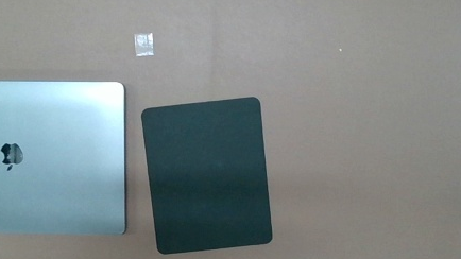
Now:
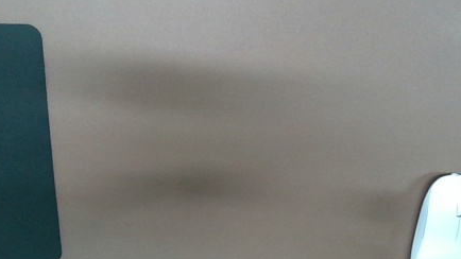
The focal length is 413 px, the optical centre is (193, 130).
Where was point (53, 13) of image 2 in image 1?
[266, 89]
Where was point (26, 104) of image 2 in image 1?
[251, 142]
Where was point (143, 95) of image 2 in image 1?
[317, 129]
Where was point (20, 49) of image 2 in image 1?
[248, 111]
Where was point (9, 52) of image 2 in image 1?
[242, 113]
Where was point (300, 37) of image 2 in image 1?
[404, 86]
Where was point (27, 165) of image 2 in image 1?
[251, 179]
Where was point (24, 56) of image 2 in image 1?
[251, 115]
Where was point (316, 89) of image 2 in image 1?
[419, 115]
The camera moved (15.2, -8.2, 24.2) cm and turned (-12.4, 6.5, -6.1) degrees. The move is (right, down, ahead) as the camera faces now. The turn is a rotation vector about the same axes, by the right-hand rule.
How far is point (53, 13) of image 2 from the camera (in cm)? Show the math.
Same point in image 1: (266, 89)
Lens distortion: small
Corrected for the turn = (266, 89) rotated by (12.4, -6.5, 6.1) degrees = (229, 3)
Shift in x = 229 - 53 = 176 px
Pixels from centre = 229 - 193 = 36 px
Depth = (focal length * move right - pixels from centre * move ahead) / shift = (413 * 15.2 - 36 * 24.2) / 176 = (6277.6 - 871.2) / 176 = 5406.4 / 176 = 30.7 cm
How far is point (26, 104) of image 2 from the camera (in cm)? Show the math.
Same point in image 1: (251, 142)
Lens distortion: small
Corrected for the turn = (251, 142) rotated by (12.4, -6.5, 6.1) degrees = (207, 56)
Shift in x = 207 - 26 = 181 px
Pixels from centre = 207 - 193 = 14 px
Depth = (focal length * move right - pixels from centre * move ahead) / shift = (413 * 15.2 - 14 * 24.2) / 181 = (6277.6 - 338.8) / 181 = 5938.8 / 181 = 32.8 cm
